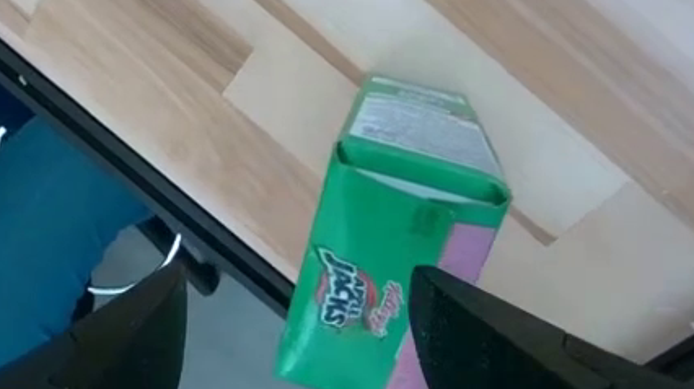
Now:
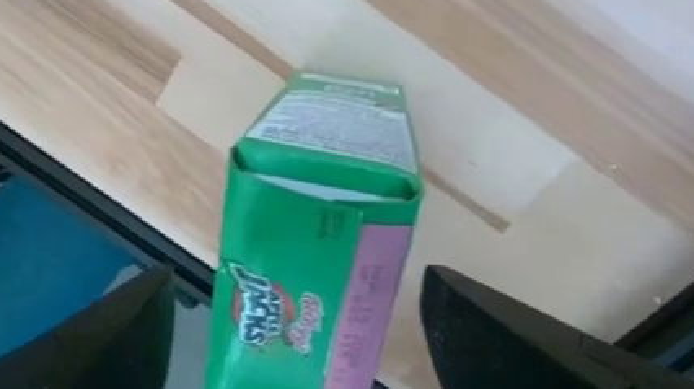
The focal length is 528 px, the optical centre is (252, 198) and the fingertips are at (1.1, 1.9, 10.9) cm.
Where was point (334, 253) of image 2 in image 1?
[423, 247]
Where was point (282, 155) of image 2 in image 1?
[382, 153]
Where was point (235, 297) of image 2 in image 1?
[321, 279]
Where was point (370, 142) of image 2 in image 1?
[456, 148]
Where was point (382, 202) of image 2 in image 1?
[472, 204]
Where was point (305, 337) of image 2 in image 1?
[383, 322]
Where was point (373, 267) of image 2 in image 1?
[457, 263]
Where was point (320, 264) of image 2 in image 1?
[407, 256]
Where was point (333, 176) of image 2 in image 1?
[427, 176]
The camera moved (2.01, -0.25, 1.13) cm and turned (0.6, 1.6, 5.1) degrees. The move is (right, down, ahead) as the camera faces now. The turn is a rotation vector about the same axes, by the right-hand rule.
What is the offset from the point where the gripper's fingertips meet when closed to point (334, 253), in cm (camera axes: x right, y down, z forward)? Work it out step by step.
In image 1: (423, 247)
Lens distortion: small
Corrected for the turn = (423, 247) rotated by (-0.6, -1.6, -5.1) degrees = (411, 237)
Shift in x = 411 - 334 = 77 px
Pixels from centre = 411 - 252 = 159 px
Depth = (focal length × move right - pixels from centre × move ahead) / shift = (528 × 2.01 - 159 × 1.13) / 77 = (1061.28 - 179.67) / 77 = 881.61 / 77 = 11.4 cm
Right of the camera = (x - centre x) × depth / focal length = (334 - 252) × 11.4 / 528 = 1.8 cm
Down from the camera = (y - centre y) × depth / focal length = (253 - 198) × 11.4 / 528 = 1.2 cm
From the fingertips = (right, down, depth) - fingertips = (1.8, 1.2, 11.4) - (1.1, 1.9, 10.9) = (0.7, -0.7, 0.5) cm
Between the fingers? maybe
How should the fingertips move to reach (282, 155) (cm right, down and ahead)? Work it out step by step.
In image 1: (382, 153)
Lens distortion: small
Corrected for the turn = (382, 153) rotated by (-0.6, -1.6, -5.1) degrees = (362, 148)
Shift in x = 362 - 282 = 80 px
Pixels from centre = 362 - 252 = 110 px
Depth = (focal length × move right - pixels from centre × move ahead) / shift = (528 × 2.01 - 110 × 1.13) / 80 = (1061.28 - 124.3) / 80 = 936.98 / 80 = 11.7 cm
Right of the camera = (x - centre x) × depth / focal length = (282 - 252) × 11.7 / 528 = 0.7 cm
Down from the camera = (y - centre y) × depth / focal length = (155 - 198) × 11.7 / 528 = -1.0 cm
From the fingertips = (right, down, depth) - fingertips = (0.7, -1.0, 11.7) - (1.1, 1.9, 10.9) = (-0.4, -2.9, 0.8) cm
Between the fingers? no
